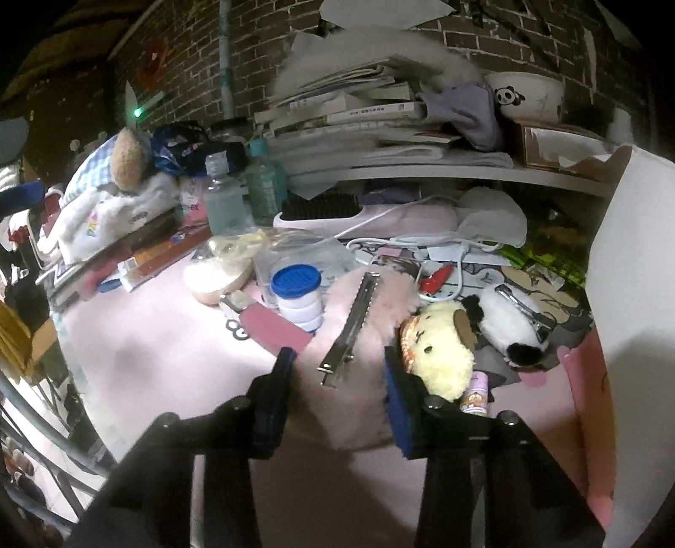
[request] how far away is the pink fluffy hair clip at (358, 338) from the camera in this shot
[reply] Its depth is about 11.6 centimetres.
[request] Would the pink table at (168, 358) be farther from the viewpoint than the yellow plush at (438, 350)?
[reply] yes
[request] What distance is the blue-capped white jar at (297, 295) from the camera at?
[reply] Depth: 14.5 centimetres.
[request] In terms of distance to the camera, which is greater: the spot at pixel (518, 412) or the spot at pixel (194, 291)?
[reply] The more distant is the spot at pixel (194, 291).
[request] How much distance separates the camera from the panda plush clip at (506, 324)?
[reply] About 12.5 centimetres from the camera.
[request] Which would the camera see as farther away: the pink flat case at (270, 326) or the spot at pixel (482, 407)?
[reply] The pink flat case at (270, 326) lies farther out.
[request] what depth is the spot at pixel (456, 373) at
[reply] The depth is 10.2 centimetres.
